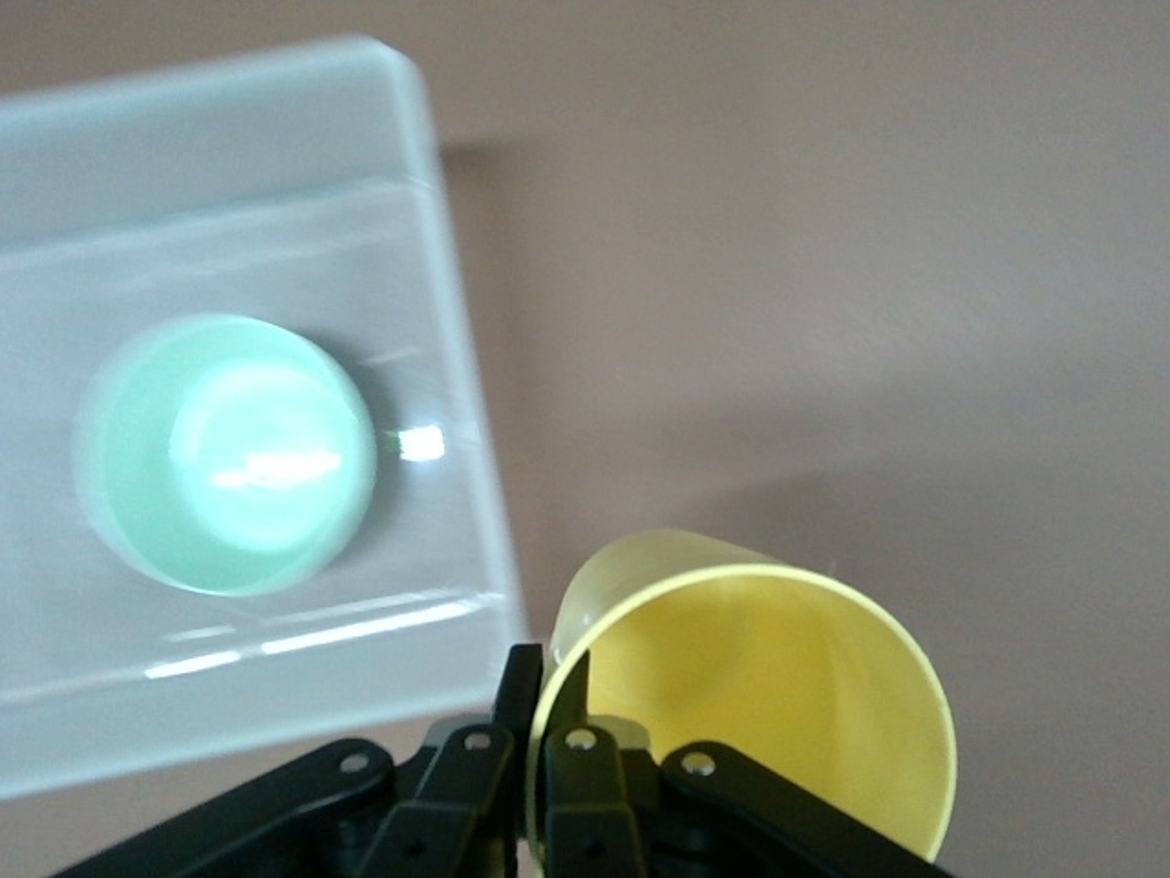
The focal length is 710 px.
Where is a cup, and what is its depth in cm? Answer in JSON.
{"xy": [713, 641], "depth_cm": 20.8}
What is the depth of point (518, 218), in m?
0.35
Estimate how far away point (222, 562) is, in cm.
33.3
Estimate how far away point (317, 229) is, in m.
0.34
